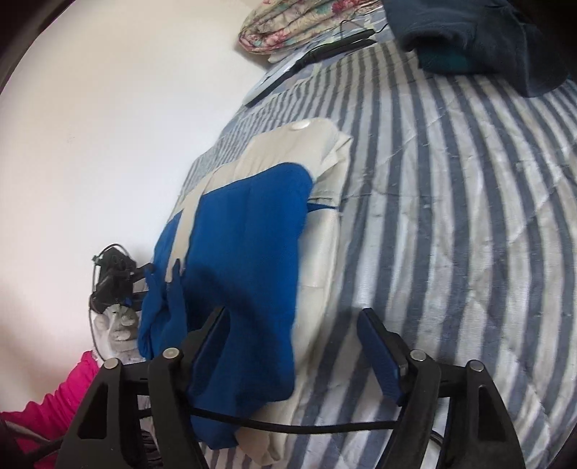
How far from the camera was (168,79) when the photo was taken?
567 millimetres

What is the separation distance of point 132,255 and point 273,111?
0.56 meters

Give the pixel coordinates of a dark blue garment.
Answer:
(479, 39)

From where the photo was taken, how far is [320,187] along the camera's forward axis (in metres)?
0.16

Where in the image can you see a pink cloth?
(47,407)

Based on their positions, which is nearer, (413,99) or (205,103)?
(413,99)

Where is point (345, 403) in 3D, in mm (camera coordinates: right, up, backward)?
(29, -77, -92)

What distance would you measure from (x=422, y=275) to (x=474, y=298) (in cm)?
2.7

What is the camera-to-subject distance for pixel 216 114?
2.383 ft

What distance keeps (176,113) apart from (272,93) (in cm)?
40.8

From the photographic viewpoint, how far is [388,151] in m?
0.13

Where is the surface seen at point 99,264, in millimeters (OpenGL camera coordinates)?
(-342, -24, -298)

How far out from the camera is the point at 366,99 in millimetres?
176

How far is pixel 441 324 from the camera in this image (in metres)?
0.07

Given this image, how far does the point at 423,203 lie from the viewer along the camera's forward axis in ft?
0.33

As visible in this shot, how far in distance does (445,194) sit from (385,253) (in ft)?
0.15

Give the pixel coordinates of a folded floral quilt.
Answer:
[288, 25]

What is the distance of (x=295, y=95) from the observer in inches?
12.68

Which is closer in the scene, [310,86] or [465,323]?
[465,323]

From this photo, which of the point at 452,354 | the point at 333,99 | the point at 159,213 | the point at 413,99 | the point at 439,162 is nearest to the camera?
the point at 452,354
